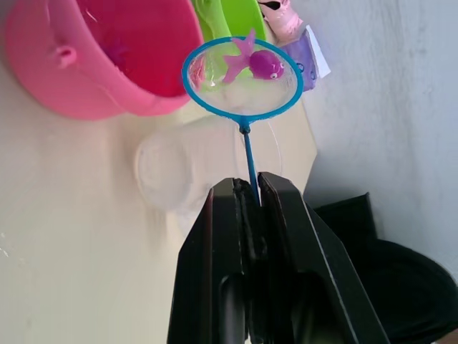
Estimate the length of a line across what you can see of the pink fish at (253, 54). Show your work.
Real span ≈ 3.3 cm
Edge pixels: (223, 57), (274, 53)
Span in the image = √((274 − 223)² + (57 − 53)²) = 51 px
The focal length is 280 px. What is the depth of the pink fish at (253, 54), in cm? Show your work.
Distance from the camera = focal length × real span ÷ span in the image = 280 × 3.3 ÷ 51 = 18.1 cm
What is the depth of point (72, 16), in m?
0.129
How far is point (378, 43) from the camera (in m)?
0.649
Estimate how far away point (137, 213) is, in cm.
24.0
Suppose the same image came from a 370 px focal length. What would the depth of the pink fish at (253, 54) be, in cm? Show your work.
Distance from the camera = focal length × real span ÷ span in the image = 370 × 3.3 ÷ 51 = 23.9 cm
